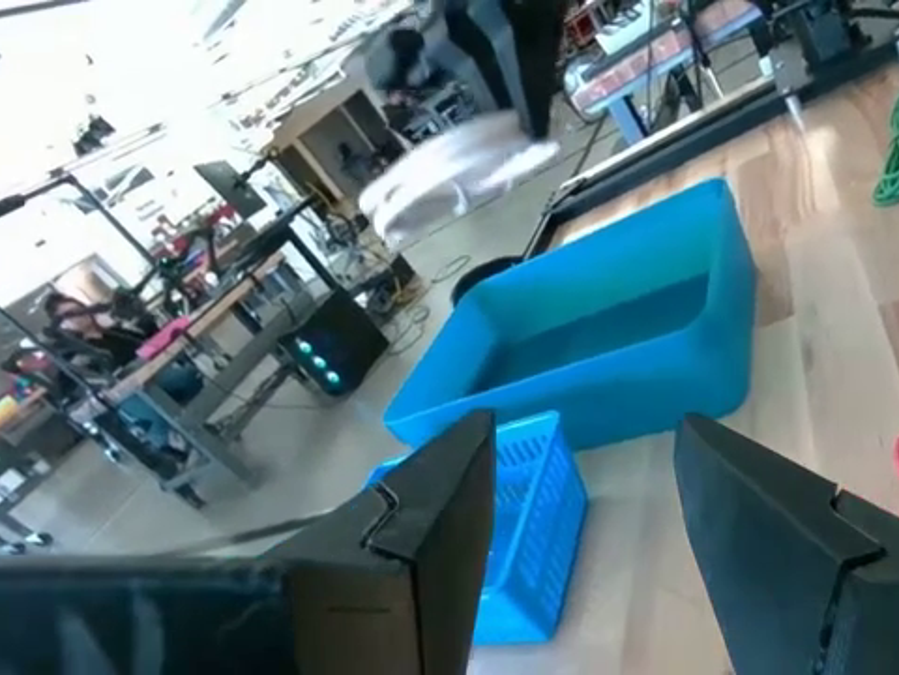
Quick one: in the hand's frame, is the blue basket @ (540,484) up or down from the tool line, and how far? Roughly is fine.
The gripper should go 11 centimetres down.

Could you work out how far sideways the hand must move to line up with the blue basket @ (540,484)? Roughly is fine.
1 centimetre to the left, approximately.

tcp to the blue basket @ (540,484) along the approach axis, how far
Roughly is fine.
Roughly 16 centimetres ahead of the tips.

